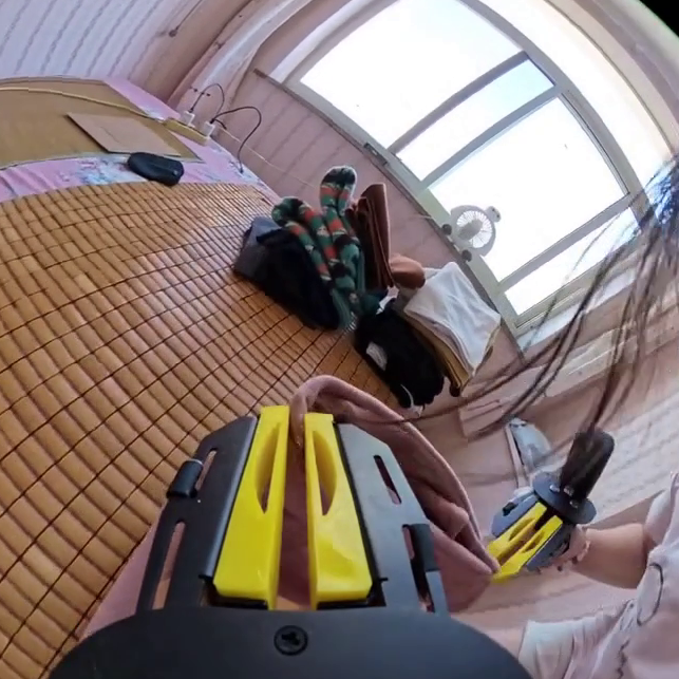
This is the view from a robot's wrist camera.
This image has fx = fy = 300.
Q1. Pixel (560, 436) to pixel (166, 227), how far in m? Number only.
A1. 1.905

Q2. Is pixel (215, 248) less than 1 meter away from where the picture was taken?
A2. yes

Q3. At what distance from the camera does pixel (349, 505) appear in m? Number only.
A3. 0.073

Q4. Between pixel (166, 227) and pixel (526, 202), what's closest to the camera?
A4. pixel (166, 227)

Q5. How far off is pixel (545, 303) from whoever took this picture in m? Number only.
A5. 1.574

